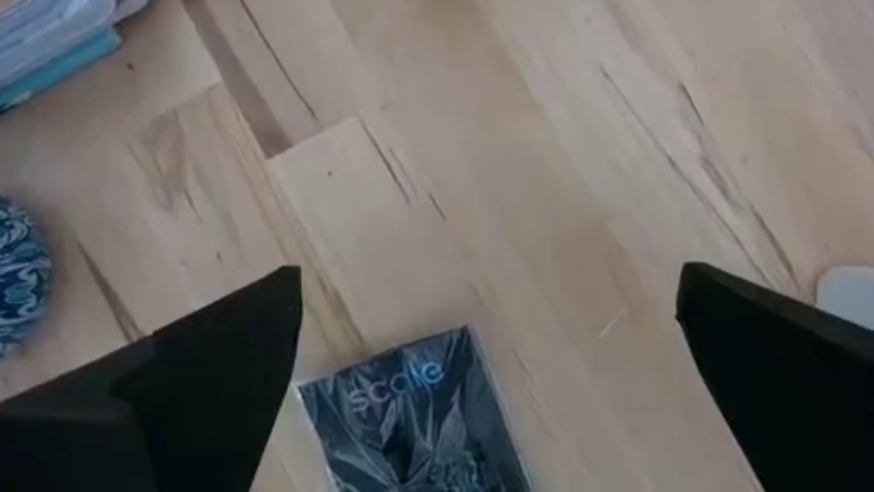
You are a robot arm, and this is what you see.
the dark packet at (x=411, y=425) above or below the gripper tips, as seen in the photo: below
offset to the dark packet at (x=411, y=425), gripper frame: left by 1.9cm; down by 7.3cm; forward by 3.9cm
